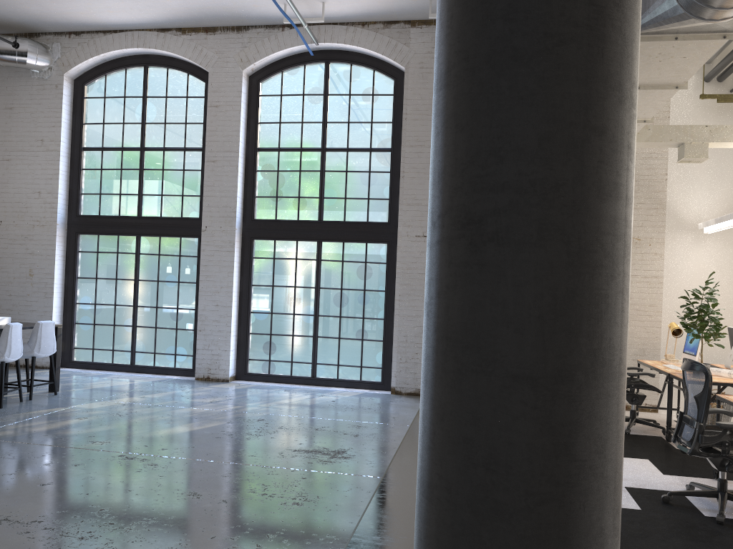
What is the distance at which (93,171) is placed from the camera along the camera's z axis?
10.4 meters

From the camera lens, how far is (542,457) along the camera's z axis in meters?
1.44

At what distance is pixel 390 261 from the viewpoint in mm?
9448

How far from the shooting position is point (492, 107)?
4.88 feet

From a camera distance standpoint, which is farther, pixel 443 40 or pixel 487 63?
pixel 443 40

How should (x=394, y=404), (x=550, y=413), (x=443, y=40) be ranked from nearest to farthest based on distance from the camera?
(x=550, y=413), (x=443, y=40), (x=394, y=404)

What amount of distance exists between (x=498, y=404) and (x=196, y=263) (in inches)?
359

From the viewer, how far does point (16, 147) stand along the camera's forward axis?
33.8 feet

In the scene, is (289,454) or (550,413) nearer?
(550,413)

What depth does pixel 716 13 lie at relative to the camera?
288cm

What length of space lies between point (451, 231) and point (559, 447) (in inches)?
22.2

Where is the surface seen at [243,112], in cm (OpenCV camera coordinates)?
(-189, -263, 971)

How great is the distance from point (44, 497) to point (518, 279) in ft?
13.3

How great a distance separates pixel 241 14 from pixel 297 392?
18.1ft

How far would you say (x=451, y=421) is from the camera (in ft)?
5.04

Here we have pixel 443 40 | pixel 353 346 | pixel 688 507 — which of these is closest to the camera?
pixel 443 40

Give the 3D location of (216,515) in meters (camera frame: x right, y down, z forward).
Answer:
(-0.96, 1.49, 4.08)

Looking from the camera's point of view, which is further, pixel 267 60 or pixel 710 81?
pixel 267 60

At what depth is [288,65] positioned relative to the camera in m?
9.78

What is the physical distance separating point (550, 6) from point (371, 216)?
814 cm

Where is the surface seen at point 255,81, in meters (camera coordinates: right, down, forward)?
(-1.73, -3.16, 9.87)

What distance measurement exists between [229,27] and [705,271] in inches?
303

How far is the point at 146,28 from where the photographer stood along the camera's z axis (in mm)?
9896
